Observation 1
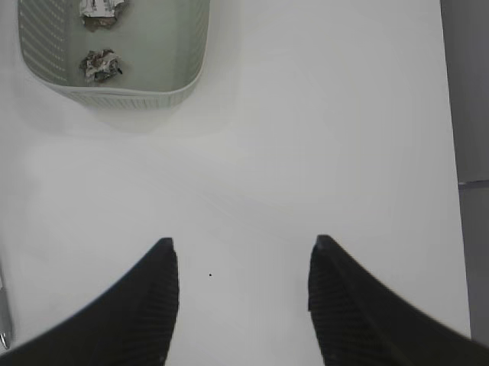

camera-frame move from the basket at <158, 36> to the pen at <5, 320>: 12.9 centimeters left, 28.9 centimeters down and 6.1 centimeters back
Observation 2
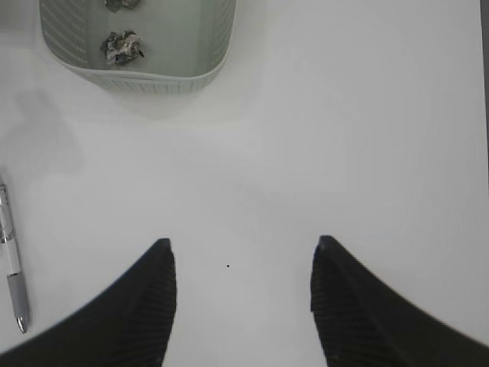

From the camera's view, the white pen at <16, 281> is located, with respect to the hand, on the left.
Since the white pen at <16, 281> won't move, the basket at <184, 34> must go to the left in the image to meet it.
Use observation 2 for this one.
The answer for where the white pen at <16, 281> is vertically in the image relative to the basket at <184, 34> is down.
